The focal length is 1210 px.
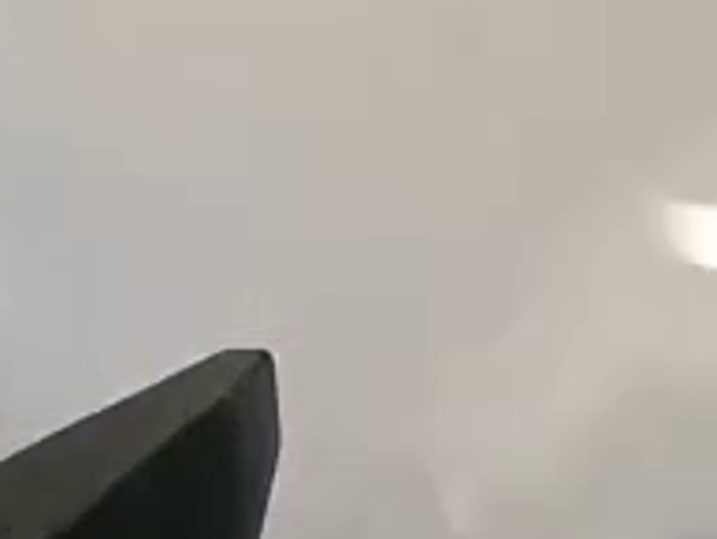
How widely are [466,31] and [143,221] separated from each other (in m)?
0.114

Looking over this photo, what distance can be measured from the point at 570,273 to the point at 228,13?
132 millimetres

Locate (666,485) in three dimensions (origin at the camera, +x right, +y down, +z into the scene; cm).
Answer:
(9.2, 6.4, 35.1)

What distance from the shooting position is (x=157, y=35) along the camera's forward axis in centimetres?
37.7

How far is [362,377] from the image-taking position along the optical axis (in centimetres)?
35.8

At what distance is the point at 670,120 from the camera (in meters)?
0.370

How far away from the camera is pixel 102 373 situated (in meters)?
0.359

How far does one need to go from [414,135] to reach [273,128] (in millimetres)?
42

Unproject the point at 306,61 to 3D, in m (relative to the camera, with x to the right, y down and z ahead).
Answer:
(-0.015, -0.064, 0.375)

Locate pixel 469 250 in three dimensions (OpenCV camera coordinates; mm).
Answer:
(35, -6, 364)

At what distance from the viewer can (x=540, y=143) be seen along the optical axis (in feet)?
1.212

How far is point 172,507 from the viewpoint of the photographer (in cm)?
8.8

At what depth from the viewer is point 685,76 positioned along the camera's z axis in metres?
0.373

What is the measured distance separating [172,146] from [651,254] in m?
0.148

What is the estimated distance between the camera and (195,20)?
1.238 feet

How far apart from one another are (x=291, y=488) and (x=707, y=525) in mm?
122

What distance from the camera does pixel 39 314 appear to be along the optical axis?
1.189 feet

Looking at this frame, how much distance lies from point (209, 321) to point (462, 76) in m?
0.106
